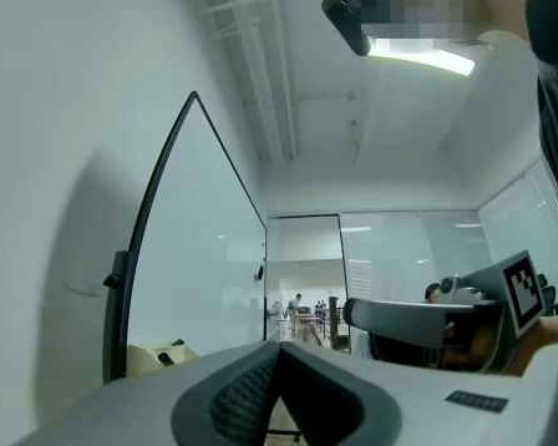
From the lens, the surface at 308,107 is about 7.9 feet away.
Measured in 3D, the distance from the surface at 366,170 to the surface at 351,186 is 1.4 feet.
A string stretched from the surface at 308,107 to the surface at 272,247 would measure 6.5 feet.
